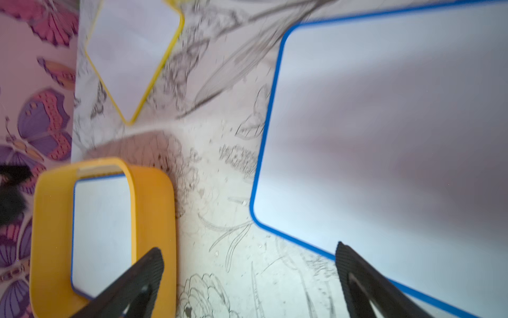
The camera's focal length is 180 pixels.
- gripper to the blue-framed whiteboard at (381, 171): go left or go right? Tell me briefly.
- The blue-framed whiteboard at (381, 171) lies to the gripper's right.
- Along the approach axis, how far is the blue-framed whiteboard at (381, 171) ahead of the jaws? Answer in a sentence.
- Counting only the direction the gripper points, the blue-framed whiteboard at (381, 171) is ahead of the jaw tips by 0.071m.
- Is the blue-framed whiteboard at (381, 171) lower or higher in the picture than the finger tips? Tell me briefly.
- In the picture, the blue-framed whiteboard at (381, 171) appears higher than the finger tips.
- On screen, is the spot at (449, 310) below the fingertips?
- Yes.
